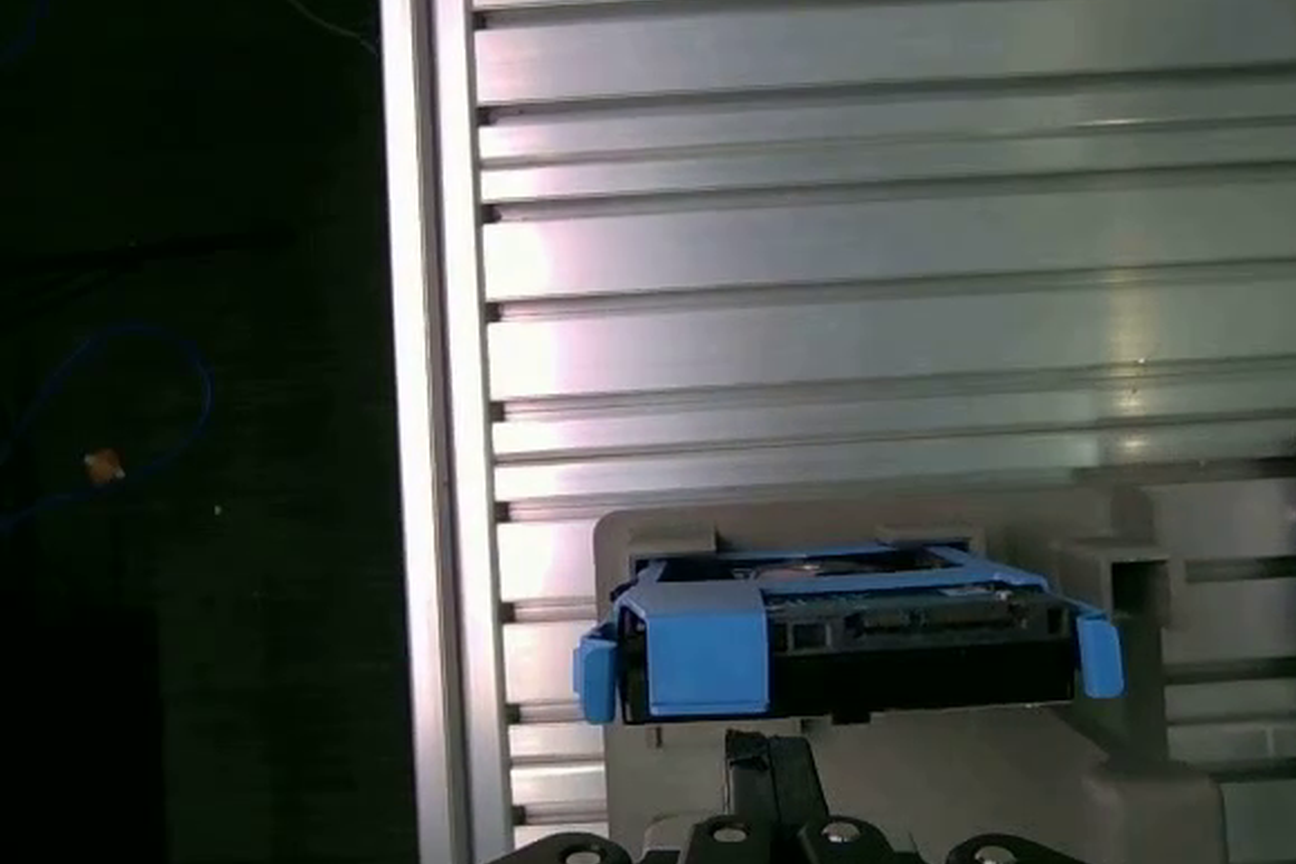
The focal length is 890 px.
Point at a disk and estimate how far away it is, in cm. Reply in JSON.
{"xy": [851, 639], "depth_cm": 19.4}
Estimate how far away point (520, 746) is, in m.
0.346
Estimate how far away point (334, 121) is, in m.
1.179
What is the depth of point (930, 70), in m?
0.355
